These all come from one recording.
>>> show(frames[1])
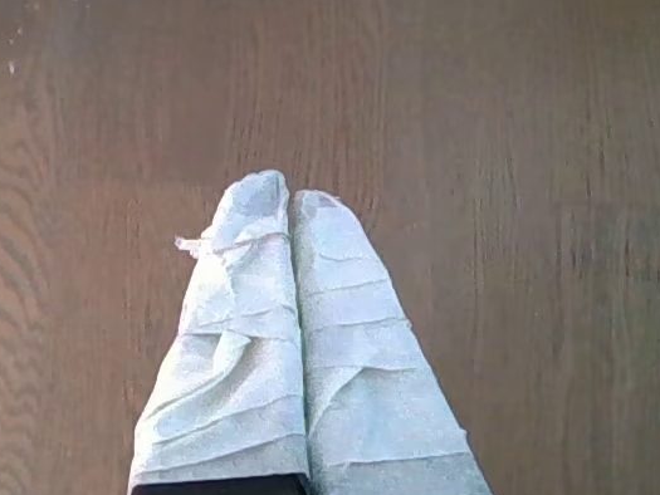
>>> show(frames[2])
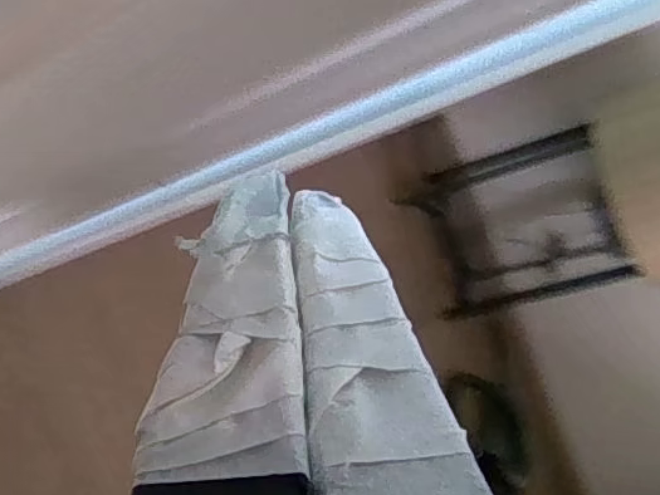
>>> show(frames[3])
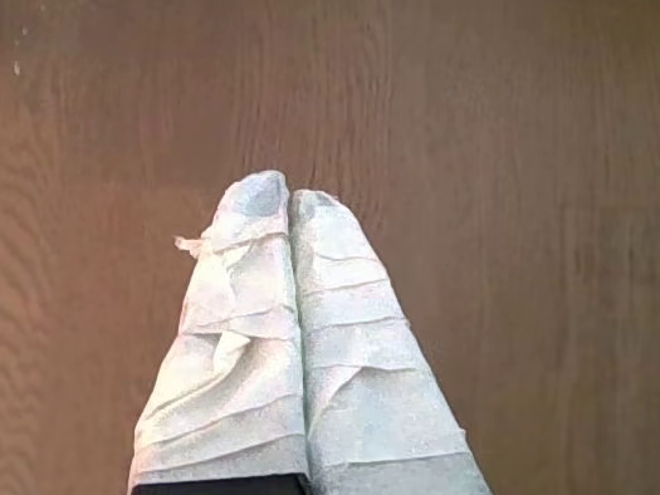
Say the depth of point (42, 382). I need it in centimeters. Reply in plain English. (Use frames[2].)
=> Looks like 90.3 cm.
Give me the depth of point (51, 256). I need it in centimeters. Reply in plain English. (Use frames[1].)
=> Looks like 61.4 cm.
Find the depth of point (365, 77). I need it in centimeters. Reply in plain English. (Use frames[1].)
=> Roughly 66.4 cm.
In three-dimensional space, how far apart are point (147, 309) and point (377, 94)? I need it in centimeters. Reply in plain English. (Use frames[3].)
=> 25.0 cm or so.
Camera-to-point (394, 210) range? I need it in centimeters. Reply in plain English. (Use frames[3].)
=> It's about 64.9 cm away.
